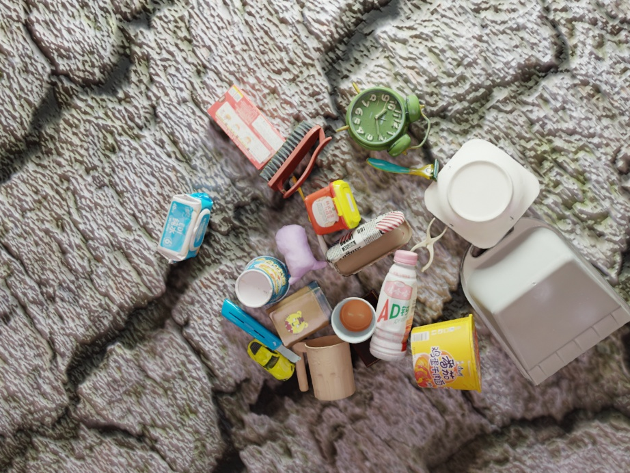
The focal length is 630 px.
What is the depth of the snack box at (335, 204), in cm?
115.7
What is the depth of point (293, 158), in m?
1.13
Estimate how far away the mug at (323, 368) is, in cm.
119.7
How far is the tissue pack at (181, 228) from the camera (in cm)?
120.2
